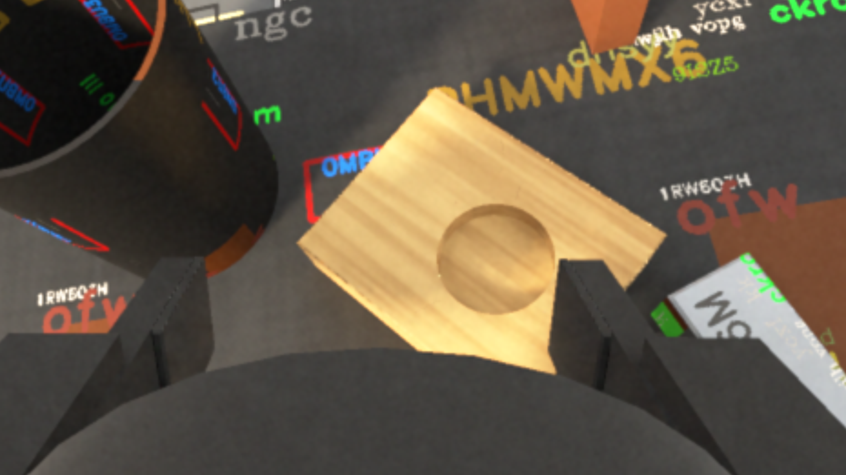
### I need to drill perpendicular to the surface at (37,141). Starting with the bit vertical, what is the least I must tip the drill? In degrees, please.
88°.

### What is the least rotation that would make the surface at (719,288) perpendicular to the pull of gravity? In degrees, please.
0°.

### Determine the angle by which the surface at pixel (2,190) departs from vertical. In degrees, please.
0°.

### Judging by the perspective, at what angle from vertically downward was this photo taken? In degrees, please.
21°.

